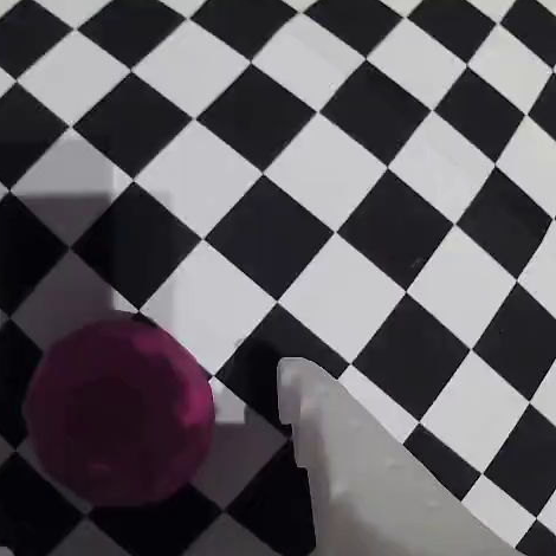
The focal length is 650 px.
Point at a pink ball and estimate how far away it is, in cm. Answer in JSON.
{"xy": [118, 407], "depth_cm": 10.0}
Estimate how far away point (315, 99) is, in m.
0.15
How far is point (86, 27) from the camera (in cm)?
15.0
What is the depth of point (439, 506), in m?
0.07
